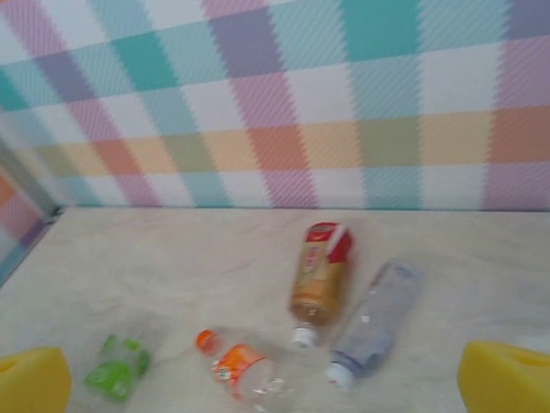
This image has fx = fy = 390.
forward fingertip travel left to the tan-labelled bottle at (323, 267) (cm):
37
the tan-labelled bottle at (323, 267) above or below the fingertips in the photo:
above
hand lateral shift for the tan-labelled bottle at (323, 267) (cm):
9 right
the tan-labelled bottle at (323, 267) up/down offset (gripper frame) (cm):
22 down
